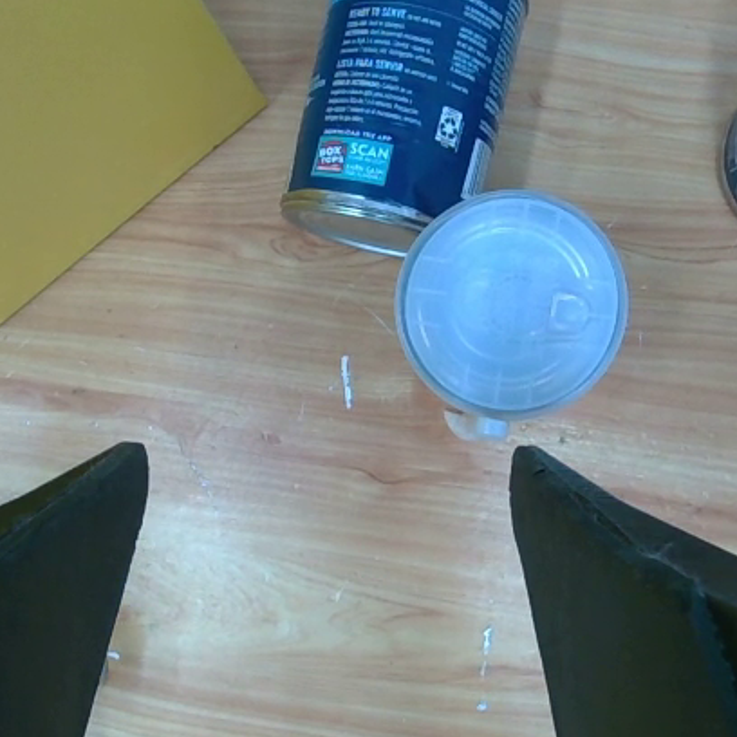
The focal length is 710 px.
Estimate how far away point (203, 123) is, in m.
0.329
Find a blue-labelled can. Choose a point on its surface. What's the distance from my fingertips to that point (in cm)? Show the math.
Where the fingertips would meet: at (325, 463), depth ≈ 14.9 cm
Blue-labelled can: at (423, 27), depth ≈ 26.4 cm
Ahead = object depth - fingertip depth = 26.4 - 14.9 = 11.5 cm
Right of the fingertips ≈ 3.2 cm
Down from the fingertips ≈ -14.9 cm
Distance = √(ahead² + right² + down²) = √(11.5² + 3.2² + (-14.9)²) = 19.1 cm
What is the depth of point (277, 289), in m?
0.355
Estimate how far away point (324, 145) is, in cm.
27.4
